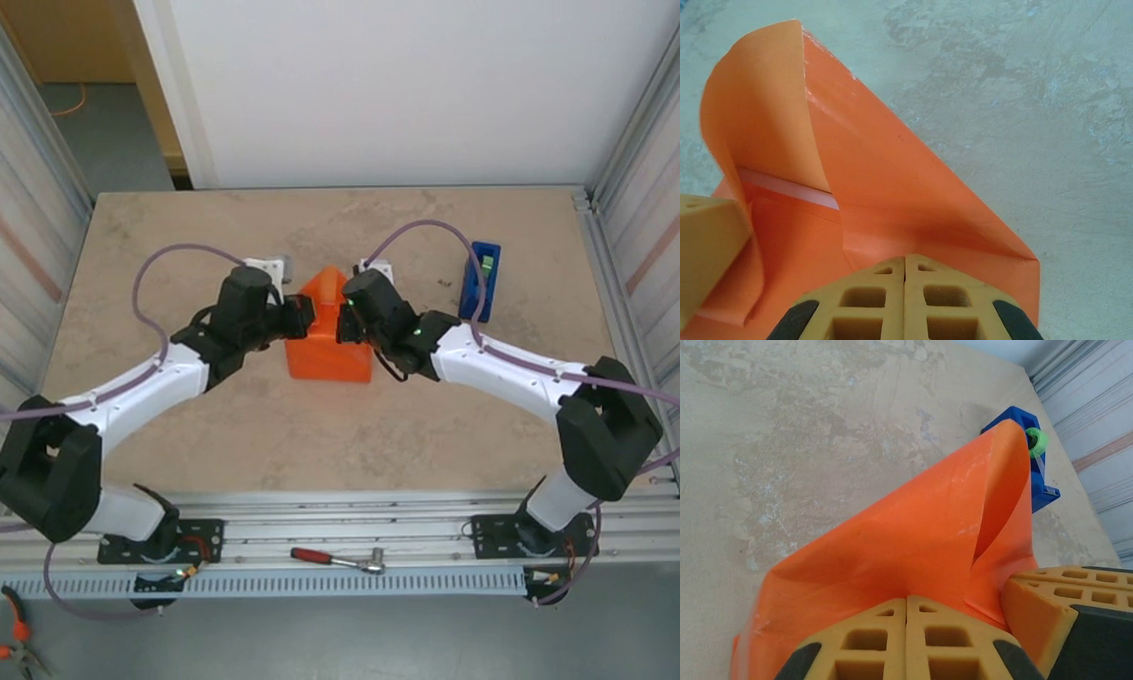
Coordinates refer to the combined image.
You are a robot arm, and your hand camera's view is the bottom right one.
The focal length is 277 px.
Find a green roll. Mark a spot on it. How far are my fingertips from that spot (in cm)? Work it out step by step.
Where the fingertips would meet: at (906, 609), depth: about 9.4 cm
Green roll: at (1039, 442), depth: about 38.4 cm
Ahead = object depth - fingertip depth = 38.4 - 9.4 = 29.0 cm
Right of the fingertips: about 18.9 cm
Down from the fingertips: about -12.5 cm
Total distance = sqrt(ahead^2 + right^2 + down^2) = sqrt(29.0^2 + 18.9^2 + (-12.5)^2) = 36.8 cm
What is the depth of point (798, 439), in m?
0.282
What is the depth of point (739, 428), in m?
0.256
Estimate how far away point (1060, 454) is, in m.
0.577
